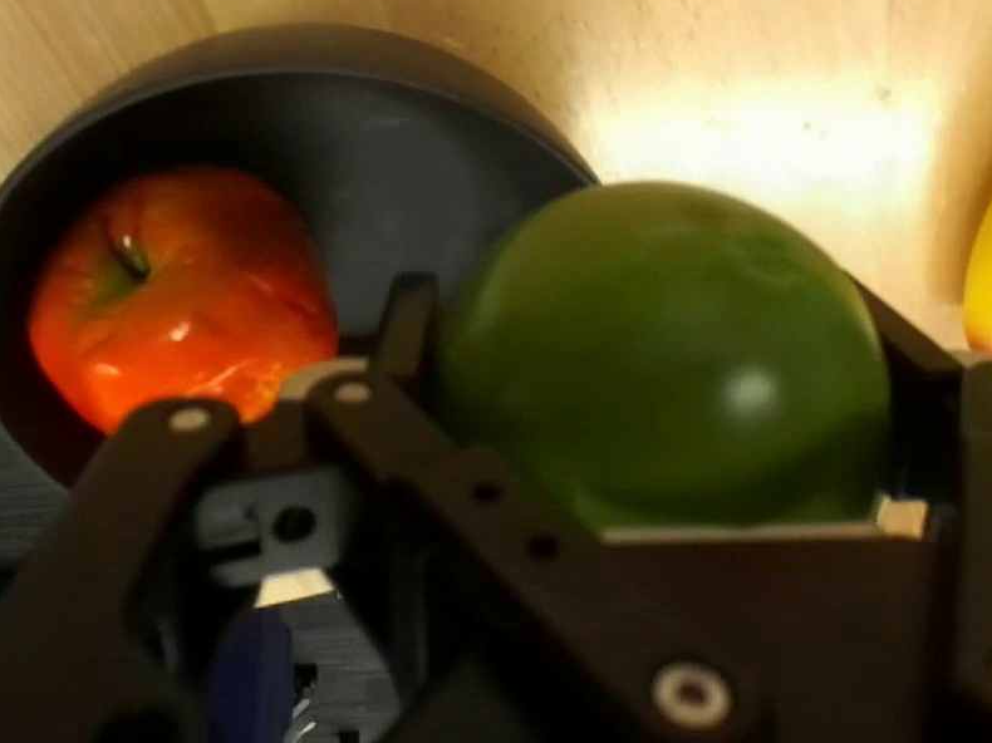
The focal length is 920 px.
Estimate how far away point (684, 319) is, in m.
0.121
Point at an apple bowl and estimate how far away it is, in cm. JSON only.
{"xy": [329, 49], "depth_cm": 19.0}
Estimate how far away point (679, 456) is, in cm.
11.9
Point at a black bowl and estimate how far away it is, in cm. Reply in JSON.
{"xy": [406, 177], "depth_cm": 26.9}
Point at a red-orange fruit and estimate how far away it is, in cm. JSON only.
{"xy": [185, 296], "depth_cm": 22.0}
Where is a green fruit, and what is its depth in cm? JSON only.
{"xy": [669, 378], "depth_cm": 12.0}
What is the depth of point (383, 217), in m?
0.278
